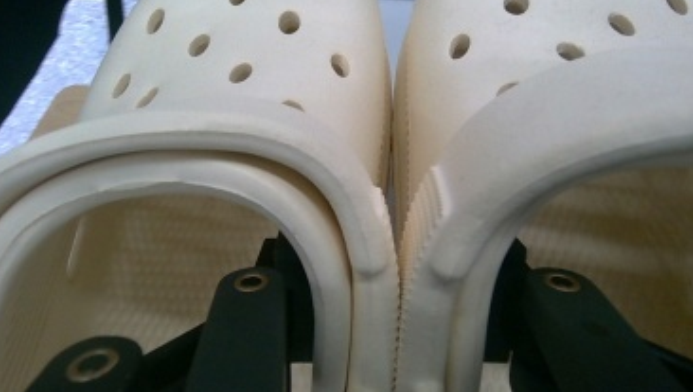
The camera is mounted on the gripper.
the spot at pixel x=72, y=101 depth value - 487 mm
the spot at pixel x=449, y=36 depth value - 92 mm
depth reading for the spot at pixel x=65, y=116 - 480 mm
direct distance the spot at pixel x=396, y=311–the spot at pixel x=44, y=194 - 62 mm
